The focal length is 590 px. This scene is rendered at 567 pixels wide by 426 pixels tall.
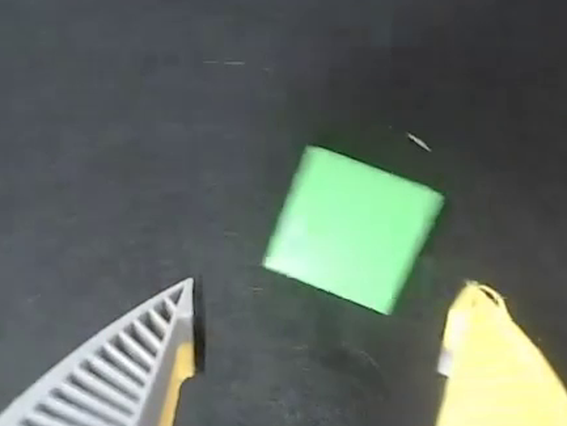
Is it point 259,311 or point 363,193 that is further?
point 259,311

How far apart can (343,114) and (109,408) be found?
99 mm

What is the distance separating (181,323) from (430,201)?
2.72 inches

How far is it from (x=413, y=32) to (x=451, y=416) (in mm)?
99

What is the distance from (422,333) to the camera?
17.0cm

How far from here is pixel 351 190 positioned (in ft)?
0.483

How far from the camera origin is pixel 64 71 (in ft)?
0.541

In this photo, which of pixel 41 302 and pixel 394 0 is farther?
pixel 41 302

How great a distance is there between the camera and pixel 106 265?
17.5 centimetres

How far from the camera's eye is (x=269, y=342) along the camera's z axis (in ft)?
0.575

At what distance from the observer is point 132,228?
0.563 ft

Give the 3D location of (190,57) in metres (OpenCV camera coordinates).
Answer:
(-0.025, -0.043, 0.161)

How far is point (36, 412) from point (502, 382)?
0.073 m

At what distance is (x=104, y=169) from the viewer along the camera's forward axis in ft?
0.555

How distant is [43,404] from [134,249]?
0.286 feet

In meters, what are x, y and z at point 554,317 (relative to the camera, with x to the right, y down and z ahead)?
(0.072, 0.028, 0.166)

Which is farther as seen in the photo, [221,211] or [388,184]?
[221,211]

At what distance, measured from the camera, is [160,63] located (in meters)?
0.162

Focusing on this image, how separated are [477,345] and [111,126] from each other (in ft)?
0.366

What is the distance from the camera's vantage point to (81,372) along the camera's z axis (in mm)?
94

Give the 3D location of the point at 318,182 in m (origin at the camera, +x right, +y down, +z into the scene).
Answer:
(0.009, -0.007, 0.148)
